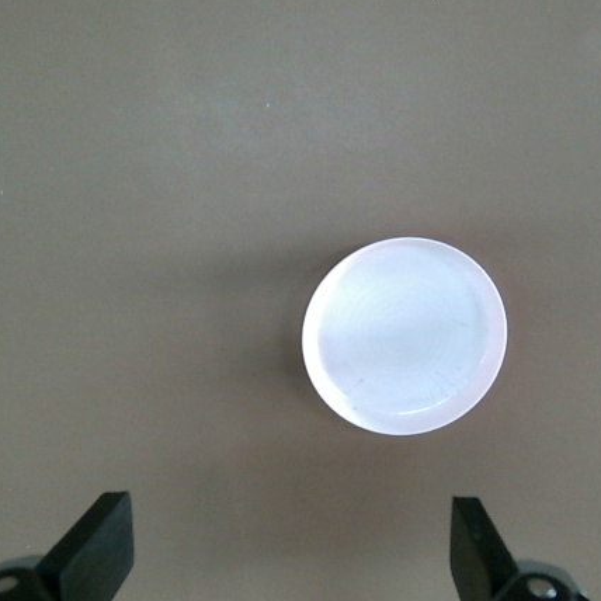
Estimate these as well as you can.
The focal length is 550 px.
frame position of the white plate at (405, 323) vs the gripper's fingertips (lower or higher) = Higher.
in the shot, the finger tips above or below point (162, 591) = Above.
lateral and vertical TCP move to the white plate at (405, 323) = Right: 3 in, up: 0 in.
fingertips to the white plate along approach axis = 13 in.
